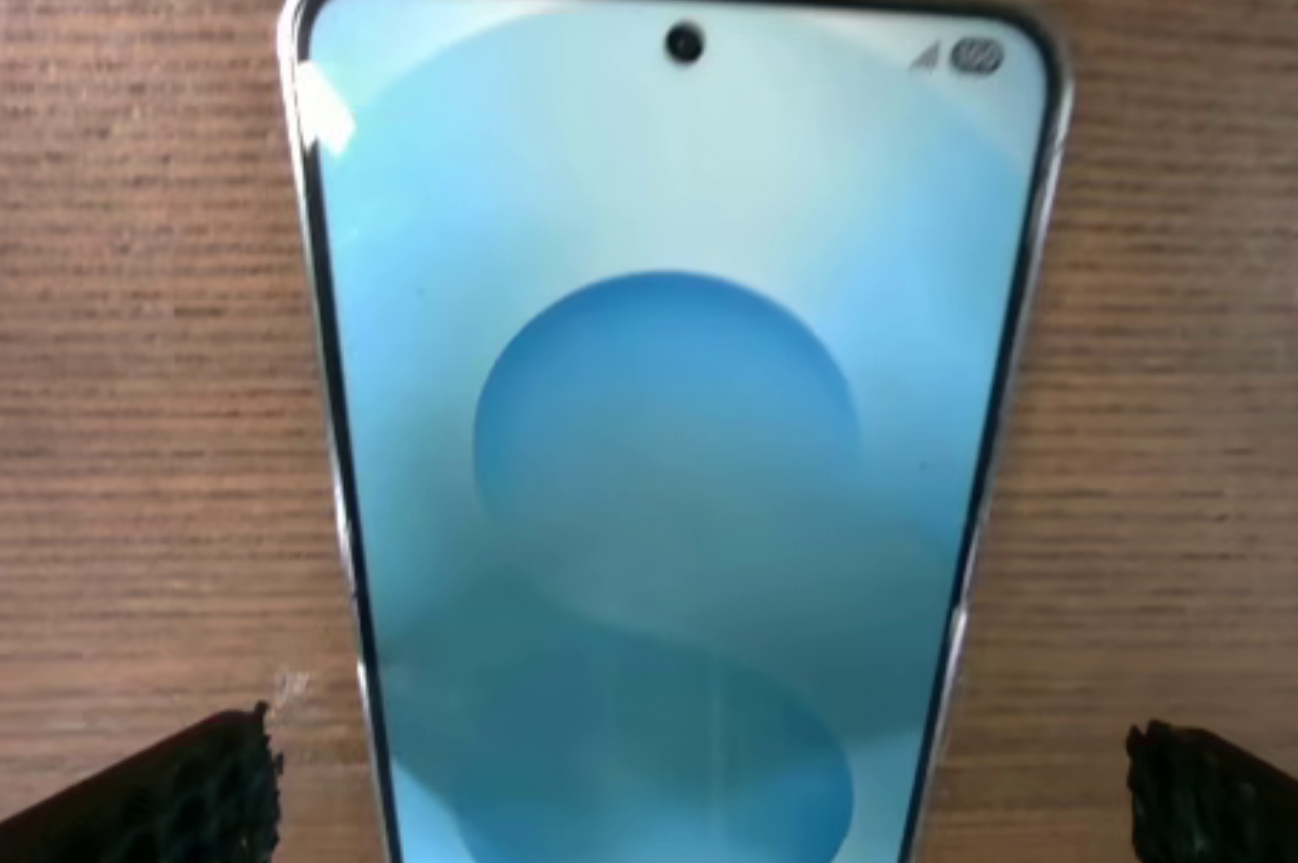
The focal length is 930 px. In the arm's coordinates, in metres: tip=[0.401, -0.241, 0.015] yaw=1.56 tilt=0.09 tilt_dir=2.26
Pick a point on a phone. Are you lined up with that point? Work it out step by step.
Phone: pixel (676, 192)
Going straight down, the gripper lands at: (705, 648)
Gap right in the image ≈ -0.004 m
Gap up in the image ≈ 0.055 m
Image right, in the arm's axes = (cos(yaw), sin(yaw)) = (cos(1.56), sin(1.56)) = (0.011, 1.000)
Image up, in the arm's axes = (-sin(yaw), cos(yaw)) = (-1.000, 0.011)
Move = gap right · image right + gap up · image up = -0.004 · (0.011, 1.000) + 0.055 · (-1.000, 0.011) = (-0.055, -0.003) m
Goal = tip + move = (0.401, -0.241) + (-0.055, -0.003) = (0.346, -0.244) m
Length of the move = √((-0.055)² + (-0.003)²) = 0.055 m
Lined up (within 0.02 m)? 0.055 ≥ 0.02, so no
